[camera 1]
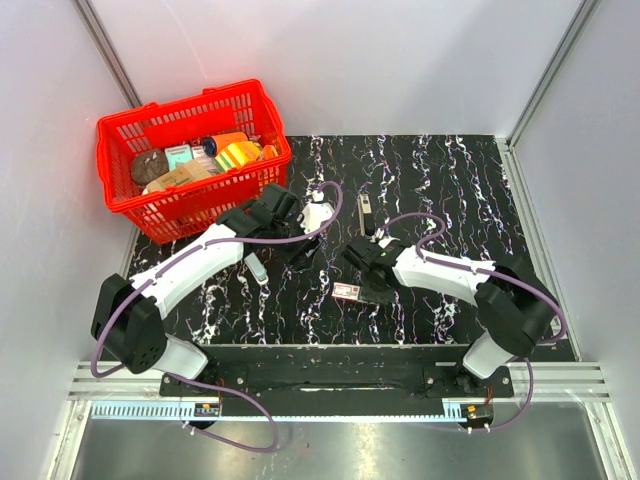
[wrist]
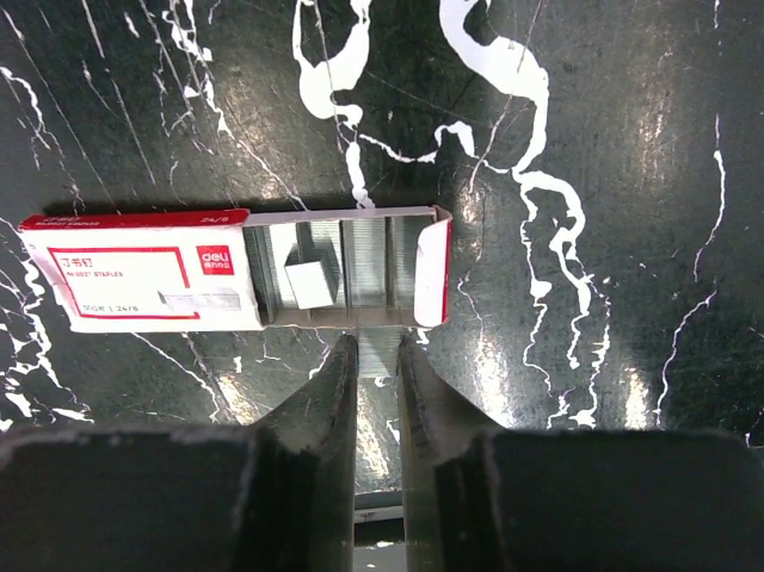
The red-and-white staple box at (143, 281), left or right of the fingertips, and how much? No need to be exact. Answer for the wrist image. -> left 0.07 m
